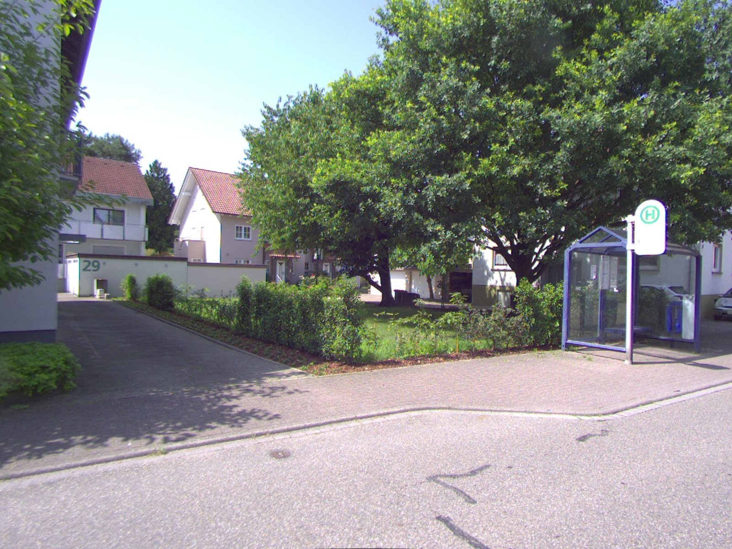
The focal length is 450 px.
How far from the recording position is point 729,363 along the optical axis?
8.68m

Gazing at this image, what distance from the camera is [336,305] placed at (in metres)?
7.65

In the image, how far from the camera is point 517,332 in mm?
9778

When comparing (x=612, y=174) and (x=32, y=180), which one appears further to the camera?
(x=612, y=174)

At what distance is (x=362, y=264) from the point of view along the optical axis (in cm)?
2443

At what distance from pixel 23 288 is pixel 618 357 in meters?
10.5

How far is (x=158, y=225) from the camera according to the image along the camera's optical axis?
6472 centimetres

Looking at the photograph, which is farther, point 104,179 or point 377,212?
point 104,179

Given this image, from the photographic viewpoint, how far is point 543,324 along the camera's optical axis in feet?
32.9

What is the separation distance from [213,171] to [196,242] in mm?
6723

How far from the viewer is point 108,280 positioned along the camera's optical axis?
2678 centimetres

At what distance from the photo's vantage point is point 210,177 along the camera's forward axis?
133ft

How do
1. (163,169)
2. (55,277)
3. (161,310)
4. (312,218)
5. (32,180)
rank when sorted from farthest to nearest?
(163,169) > (312,218) > (161,310) > (55,277) > (32,180)

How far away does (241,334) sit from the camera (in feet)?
34.6

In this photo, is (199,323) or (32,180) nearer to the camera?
(32,180)

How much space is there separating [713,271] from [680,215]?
46.7ft

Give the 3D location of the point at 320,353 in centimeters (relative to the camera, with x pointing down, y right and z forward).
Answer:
(138, -82, 810)

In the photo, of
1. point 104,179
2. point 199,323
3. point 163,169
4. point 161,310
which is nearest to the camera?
point 199,323

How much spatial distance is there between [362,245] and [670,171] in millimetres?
13310

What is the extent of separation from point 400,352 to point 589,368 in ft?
10.7

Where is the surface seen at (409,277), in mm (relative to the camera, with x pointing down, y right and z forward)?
(299, 3946, 41073)

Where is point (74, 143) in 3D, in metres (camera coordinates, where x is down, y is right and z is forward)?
(-1.92, -4.44, 6.90)

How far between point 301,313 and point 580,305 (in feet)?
23.2
